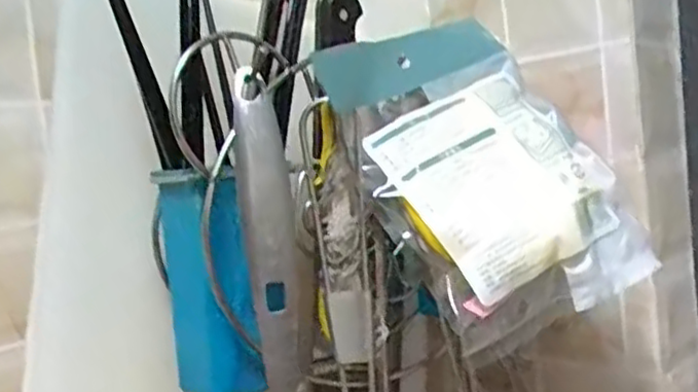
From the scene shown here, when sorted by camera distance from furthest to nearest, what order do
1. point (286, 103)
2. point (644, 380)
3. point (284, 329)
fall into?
1. point (644, 380)
2. point (286, 103)
3. point (284, 329)

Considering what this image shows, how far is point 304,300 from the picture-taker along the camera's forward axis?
37.6 centimetres

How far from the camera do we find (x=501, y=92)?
1.360 feet

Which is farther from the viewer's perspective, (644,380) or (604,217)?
(644,380)

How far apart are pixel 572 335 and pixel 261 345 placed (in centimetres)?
26.4

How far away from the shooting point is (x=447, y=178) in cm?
37.5

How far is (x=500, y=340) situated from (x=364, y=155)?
0.379ft

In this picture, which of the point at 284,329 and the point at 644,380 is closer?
the point at 284,329

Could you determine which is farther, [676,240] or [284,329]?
[676,240]

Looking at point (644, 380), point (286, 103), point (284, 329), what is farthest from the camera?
point (644, 380)

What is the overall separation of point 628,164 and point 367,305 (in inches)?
8.31

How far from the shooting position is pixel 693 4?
0.51 metres

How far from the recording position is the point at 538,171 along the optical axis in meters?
0.39

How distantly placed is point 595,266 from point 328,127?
15.9cm

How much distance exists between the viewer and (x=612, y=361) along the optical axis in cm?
51.7

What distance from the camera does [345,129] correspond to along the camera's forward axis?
38.3cm

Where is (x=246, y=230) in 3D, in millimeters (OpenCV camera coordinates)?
(-51, 17, 360)

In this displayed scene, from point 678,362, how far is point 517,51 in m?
0.24

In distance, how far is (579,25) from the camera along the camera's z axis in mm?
493

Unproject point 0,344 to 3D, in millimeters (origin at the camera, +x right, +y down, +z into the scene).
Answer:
(-209, 89, 434)

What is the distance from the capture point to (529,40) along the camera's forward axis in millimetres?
522

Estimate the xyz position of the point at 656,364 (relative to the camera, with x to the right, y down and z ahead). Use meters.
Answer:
(0.203, 0.111, 0.483)

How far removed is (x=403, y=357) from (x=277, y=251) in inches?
8.78
